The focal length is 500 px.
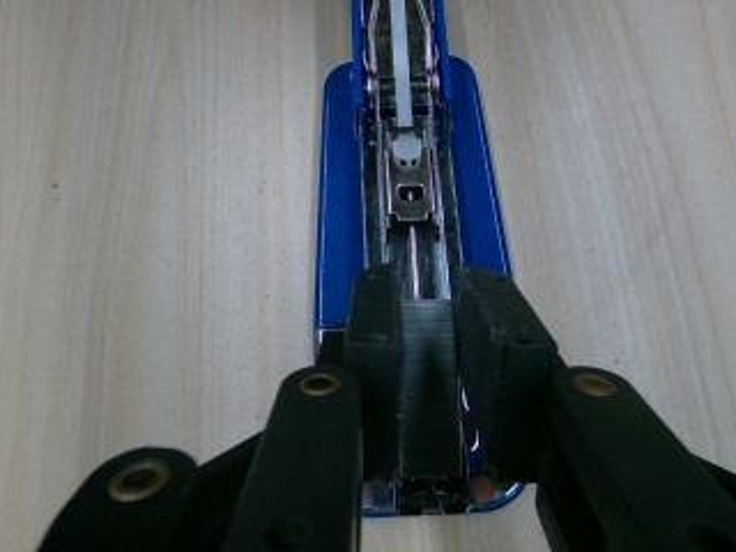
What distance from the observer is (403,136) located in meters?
0.13

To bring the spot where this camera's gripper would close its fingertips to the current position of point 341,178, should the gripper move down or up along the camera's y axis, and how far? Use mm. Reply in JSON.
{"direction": "up", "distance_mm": 35}

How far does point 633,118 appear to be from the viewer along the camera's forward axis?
0.16 meters

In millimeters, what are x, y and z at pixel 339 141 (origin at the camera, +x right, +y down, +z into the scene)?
(-9, -41, 152)

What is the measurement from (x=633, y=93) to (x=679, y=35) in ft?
0.09

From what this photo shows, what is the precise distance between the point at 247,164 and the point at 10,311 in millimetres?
87

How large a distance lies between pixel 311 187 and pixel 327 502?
0.400 feet

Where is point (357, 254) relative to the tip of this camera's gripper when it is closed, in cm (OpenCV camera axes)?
(-1.6, -1.3, 3.0)

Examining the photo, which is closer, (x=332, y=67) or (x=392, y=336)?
(x=392, y=336)

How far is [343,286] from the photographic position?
13.5 centimetres

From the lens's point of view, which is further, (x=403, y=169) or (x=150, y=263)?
(x=150, y=263)

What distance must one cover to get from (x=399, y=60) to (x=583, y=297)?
0.09 m

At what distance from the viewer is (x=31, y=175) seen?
0.17m

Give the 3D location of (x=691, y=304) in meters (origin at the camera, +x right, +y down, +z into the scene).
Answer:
(0.095, 0.008, 0.143)

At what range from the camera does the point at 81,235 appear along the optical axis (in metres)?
0.16

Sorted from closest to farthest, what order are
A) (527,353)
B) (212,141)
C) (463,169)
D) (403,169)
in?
(527,353), (403,169), (463,169), (212,141)

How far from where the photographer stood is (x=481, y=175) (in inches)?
5.74

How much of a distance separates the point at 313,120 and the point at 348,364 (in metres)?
0.11

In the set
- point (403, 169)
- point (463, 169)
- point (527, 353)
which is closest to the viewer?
point (527, 353)

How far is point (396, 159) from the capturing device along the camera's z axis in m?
0.12

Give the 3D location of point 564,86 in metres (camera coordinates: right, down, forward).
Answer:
(0.065, -0.063, 0.163)

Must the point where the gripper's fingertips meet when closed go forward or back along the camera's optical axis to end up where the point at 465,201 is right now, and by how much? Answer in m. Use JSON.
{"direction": "forward", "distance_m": 0.031}

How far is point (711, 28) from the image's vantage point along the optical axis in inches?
6.46

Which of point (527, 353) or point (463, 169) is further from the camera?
point (463, 169)

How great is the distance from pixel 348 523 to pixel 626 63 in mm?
173

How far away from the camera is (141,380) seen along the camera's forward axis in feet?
0.49

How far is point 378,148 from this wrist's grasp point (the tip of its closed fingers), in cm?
4.5
